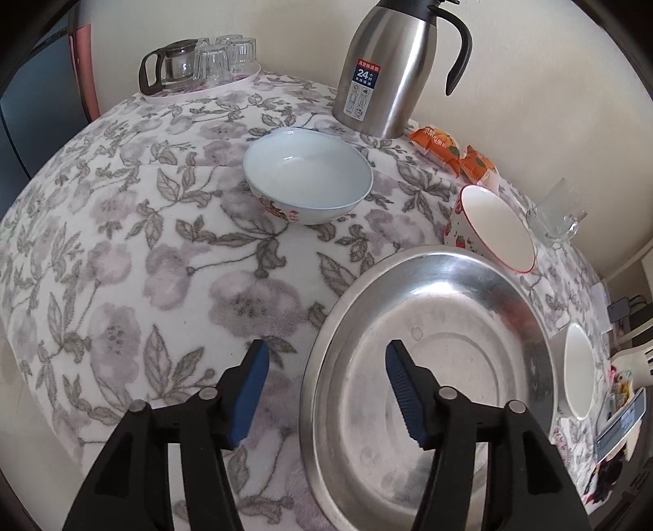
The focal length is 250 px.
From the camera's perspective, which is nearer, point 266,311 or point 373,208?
point 266,311

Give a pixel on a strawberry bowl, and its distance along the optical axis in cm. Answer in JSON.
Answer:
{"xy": [496, 227], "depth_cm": 25.0}

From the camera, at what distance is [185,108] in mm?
304

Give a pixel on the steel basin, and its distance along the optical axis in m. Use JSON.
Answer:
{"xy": [449, 368], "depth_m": 0.169}

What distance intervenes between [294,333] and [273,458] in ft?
0.32

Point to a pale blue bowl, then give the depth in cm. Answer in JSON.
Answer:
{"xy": [308, 180], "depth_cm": 23.0}

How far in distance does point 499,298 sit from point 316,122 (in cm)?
33.6

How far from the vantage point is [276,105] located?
333mm

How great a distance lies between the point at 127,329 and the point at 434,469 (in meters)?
0.22

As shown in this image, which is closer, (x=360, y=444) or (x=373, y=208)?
(x=360, y=444)

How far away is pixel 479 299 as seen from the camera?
0.19 meters

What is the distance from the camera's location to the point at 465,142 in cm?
40.5

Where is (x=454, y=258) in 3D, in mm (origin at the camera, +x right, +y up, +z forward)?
(99, 17, 174)

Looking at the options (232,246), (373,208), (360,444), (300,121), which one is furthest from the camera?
(300,121)

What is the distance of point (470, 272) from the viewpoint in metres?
0.18

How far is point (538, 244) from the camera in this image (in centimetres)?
31.3

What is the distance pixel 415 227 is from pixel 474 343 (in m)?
0.14

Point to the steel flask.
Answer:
[392,65]

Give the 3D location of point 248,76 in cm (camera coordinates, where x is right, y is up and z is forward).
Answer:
(-15.8, 42.0, 36.8)

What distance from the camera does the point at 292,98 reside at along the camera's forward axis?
35.6 cm

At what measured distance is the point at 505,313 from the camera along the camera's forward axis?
0.596 ft
